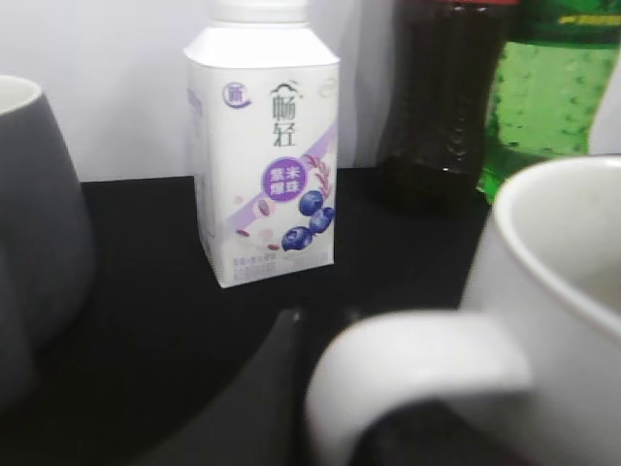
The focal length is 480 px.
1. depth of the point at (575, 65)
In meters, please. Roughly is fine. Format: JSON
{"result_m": 0.24}
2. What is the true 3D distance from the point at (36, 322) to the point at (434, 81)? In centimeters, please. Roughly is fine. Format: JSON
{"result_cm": 20}
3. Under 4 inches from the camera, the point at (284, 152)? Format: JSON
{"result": false}
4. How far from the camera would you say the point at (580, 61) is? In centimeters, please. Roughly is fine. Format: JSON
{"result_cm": 24}
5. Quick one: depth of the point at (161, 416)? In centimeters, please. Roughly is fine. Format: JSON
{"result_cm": 14}
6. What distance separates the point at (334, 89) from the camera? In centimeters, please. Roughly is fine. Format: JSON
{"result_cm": 19}
